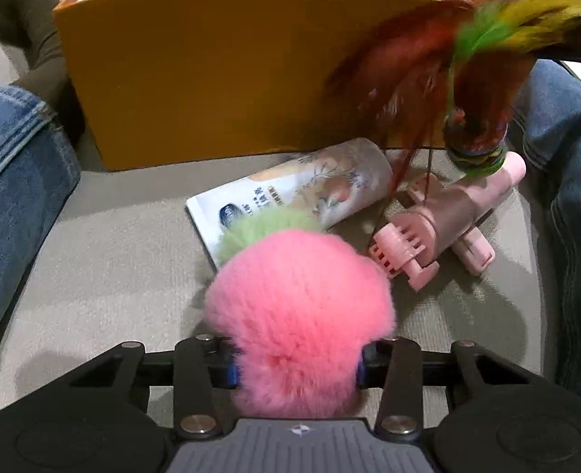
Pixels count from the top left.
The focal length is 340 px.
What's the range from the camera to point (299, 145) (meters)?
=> ~0.227 m
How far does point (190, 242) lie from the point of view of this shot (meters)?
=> ~0.189 m
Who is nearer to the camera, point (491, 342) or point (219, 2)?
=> Point (219, 2)
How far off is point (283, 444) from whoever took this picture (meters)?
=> ~0.056 m
